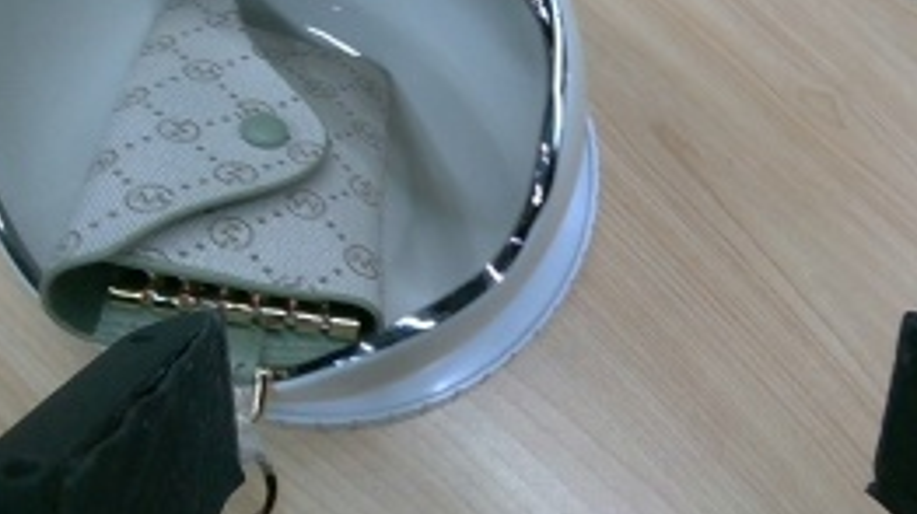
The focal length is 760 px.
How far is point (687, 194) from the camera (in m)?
0.266
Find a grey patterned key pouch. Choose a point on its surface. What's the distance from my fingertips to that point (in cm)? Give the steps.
Where the fingertips would meet: at (548, 341), depth ≈ 11.2 cm
Grey patterned key pouch: at (229, 208), depth ≈ 15.4 cm
Forward = object depth - fingertip depth = 15.4 - 11.2 = 4.2 cm
Right of the fingertips ≈ -6.1 cm
Down from the fingertips ≈ -2.4 cm
Straight-line distance = sqrt(forward^2 + right^2 + down^2) = sqrt(4.2^2 + (-6.1)^2 + (-2.4)^2) = 7.8 cm
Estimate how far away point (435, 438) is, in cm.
22.8
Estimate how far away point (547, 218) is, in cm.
15.3
